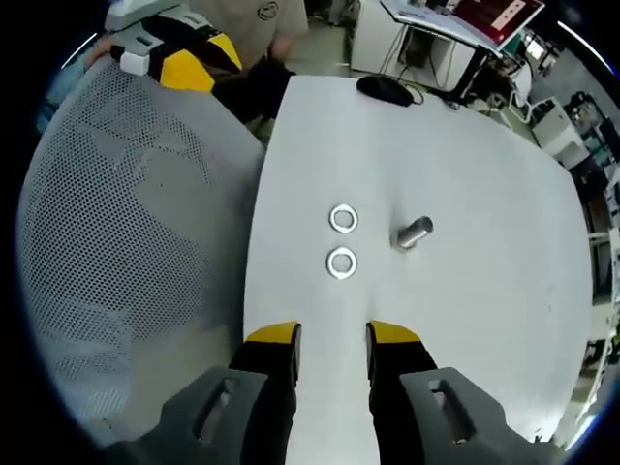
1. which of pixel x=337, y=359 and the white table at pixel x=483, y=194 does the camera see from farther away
the white table at pixel x=483, y=194
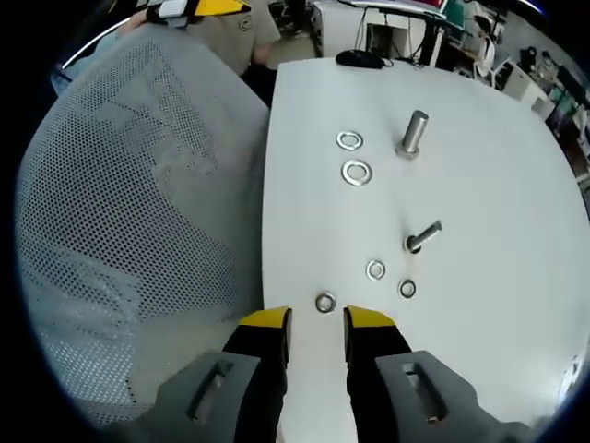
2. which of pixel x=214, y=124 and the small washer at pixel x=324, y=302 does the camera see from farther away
pixel x=214, y=124
